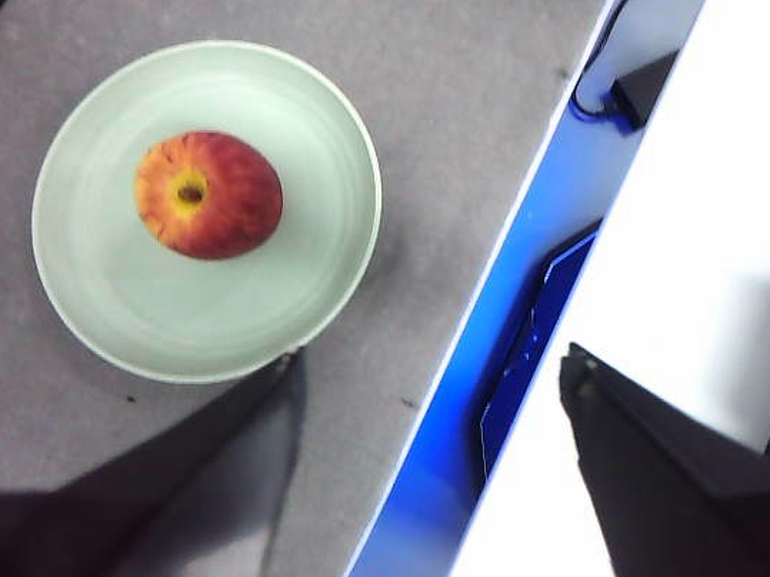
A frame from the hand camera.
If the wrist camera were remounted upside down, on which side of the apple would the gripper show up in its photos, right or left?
Left.
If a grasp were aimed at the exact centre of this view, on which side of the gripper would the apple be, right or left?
Left.
